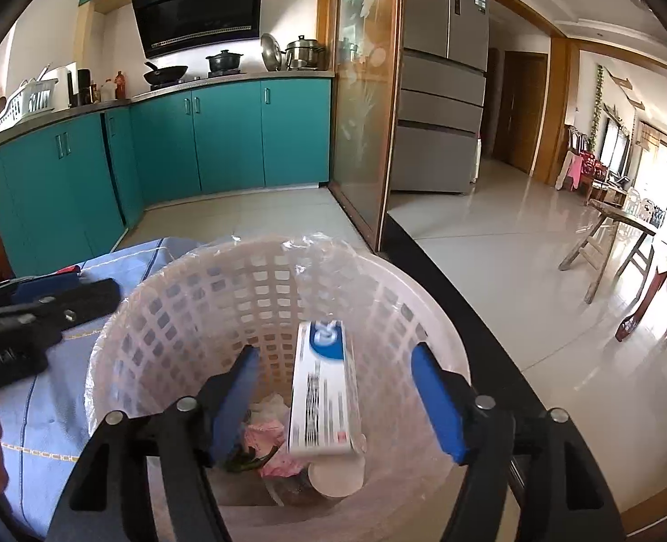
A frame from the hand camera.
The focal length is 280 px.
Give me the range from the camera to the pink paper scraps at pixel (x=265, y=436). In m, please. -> 0.257
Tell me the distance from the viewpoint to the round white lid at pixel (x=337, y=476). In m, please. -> 0.201
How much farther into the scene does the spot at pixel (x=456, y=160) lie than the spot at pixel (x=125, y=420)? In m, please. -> 1.656
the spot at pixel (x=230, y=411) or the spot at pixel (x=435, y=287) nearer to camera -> spot at pixel (x=230, y=411)
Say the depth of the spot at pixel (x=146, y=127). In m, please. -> 1.225
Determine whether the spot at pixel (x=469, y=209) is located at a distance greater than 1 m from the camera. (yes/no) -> Yes.
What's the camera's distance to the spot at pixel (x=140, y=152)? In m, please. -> 1.297
